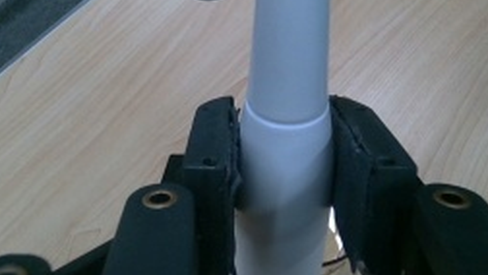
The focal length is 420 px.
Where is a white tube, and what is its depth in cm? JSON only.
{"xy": [281, 217], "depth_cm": 9.6}
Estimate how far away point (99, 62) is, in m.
0.387
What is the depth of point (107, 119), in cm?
35.8
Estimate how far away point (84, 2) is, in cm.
122.2
